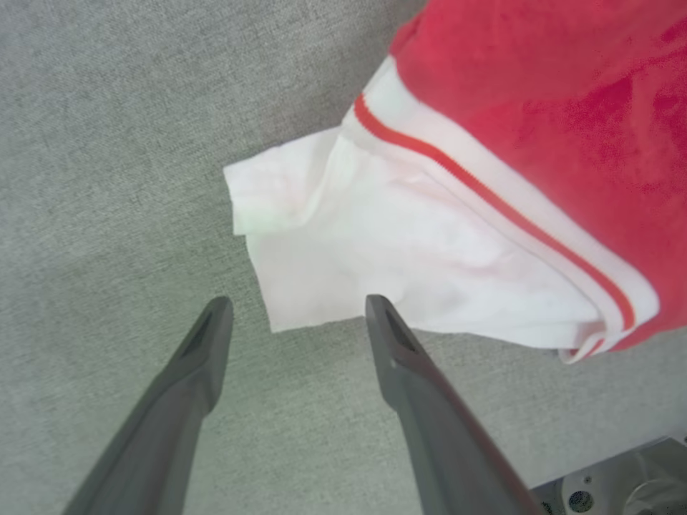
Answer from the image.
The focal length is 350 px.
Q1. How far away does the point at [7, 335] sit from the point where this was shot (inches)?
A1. Estimated at 5.6 in.

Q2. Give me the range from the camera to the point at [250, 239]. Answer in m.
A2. Looks like 0.136 m.

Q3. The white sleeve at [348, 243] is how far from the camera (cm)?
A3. It's roughly 12.7 cm from the lens.

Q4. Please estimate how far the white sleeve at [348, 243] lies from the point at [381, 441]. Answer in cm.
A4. Estimated: 8.8 cm.

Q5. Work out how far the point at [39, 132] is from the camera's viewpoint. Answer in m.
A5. Depth: 0.135 m.

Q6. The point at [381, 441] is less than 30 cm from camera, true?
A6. yes

